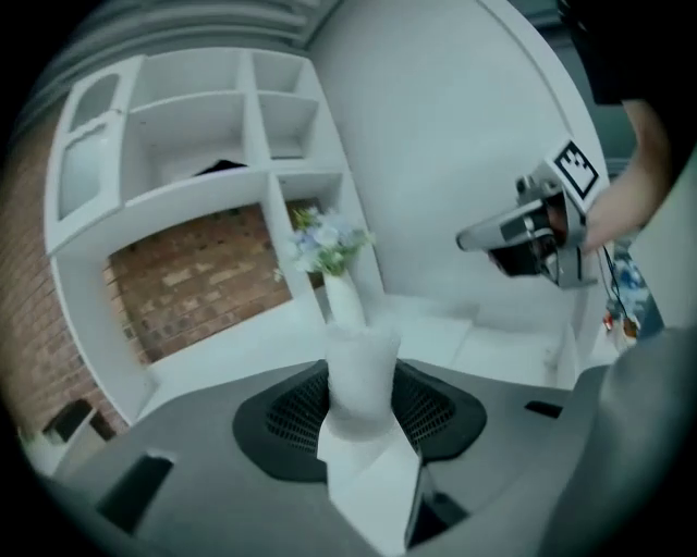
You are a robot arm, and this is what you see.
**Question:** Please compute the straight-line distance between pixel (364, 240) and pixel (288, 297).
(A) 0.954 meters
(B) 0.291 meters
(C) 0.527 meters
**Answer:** C

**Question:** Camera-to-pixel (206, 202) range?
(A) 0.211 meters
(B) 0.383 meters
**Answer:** B

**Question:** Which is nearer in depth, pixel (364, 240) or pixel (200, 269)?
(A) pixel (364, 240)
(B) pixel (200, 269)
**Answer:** A

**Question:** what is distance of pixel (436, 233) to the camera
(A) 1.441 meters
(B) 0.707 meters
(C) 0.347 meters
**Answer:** B

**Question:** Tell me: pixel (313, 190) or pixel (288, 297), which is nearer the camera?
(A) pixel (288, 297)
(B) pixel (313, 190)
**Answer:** B

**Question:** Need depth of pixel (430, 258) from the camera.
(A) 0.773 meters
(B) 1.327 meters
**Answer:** A

